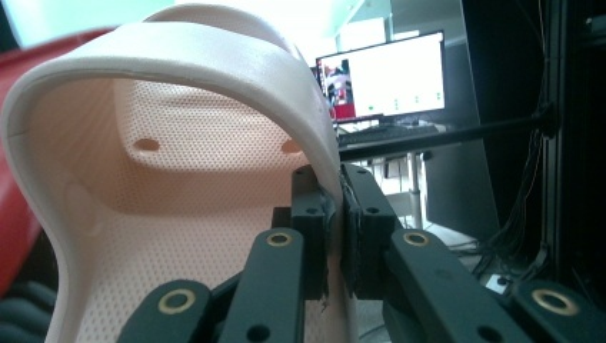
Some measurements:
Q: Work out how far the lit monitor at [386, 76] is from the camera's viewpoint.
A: The depth is 154.1 centimeters.
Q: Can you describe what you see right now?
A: My dark gripper is closed on the edge of a pale pink, perforated plastic basket, with something red to the left and a lit monitor in the background.
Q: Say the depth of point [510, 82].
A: It's 104.0 centimeters away.
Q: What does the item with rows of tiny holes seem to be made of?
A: Plastic
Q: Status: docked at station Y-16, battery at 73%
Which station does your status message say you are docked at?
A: Station Y-16
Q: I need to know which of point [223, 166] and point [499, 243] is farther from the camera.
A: Looks like point [499, 243].
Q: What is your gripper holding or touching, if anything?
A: The edge of a pale pink basket
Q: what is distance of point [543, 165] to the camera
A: I'd estimate 101.6 centimeters.
